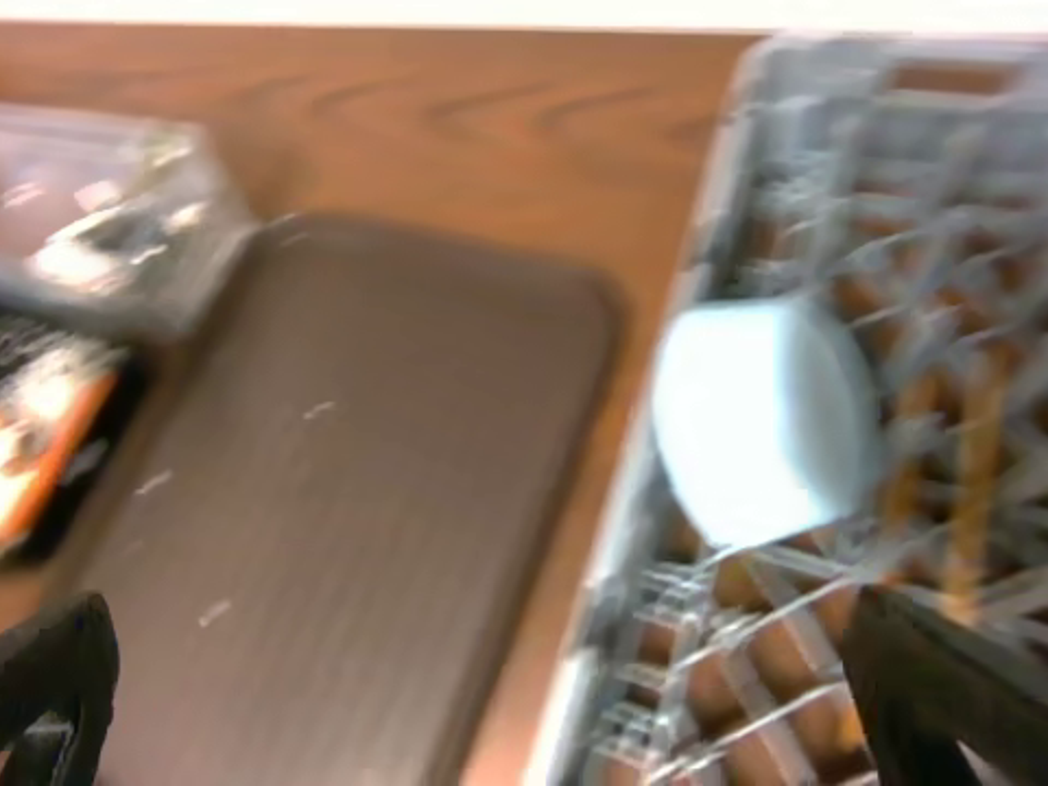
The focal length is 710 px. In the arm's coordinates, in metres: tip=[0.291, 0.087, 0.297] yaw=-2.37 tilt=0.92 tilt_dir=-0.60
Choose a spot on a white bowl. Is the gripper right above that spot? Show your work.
White bowl: pixel (756, 415)
Spot straight below the gripper: (637, 719)
Gap right in the picture ≈ 0.064 m
Gap up in the picture ≈ 0.108 m
Picture right, in the arm's axes = (cos(yaw), sin(yaw)) = (cos(-2.37), sin(-2.37)) = (-0.717, -0.697)
Picture up, in the arm's axes = (-sin(yaw), cos(yaw)) = (0.697, -0.717)
Move = gap right × picture right + gap up × picture up = 0.064 × (-0.717, -0.697) + 0.108 × (0.697, -0.717) = (0.029, -0.122) m
Target = tip + move = (0.291, 0.087) + (0.029, -0.122) = (0.320, -0.035) m
Distance to move = √(0.029² + (-0.122)²) = 0.125 m
Lined up (within 0.02 m)? 0.125 ≥ 0.02, so no
